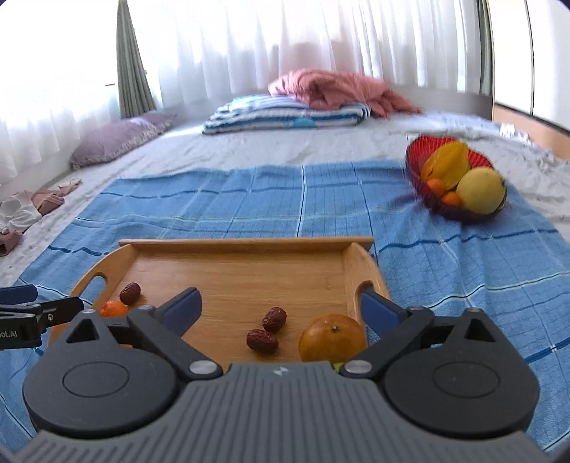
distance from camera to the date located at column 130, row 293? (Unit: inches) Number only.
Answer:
11.0
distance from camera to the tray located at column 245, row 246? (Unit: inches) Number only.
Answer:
13.7
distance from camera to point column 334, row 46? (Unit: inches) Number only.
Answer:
51.1
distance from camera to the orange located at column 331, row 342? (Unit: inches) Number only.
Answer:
7.2
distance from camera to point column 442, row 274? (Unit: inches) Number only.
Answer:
10.8
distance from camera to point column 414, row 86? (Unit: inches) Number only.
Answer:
52.0
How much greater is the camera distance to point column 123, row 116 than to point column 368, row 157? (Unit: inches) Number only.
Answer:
27.8
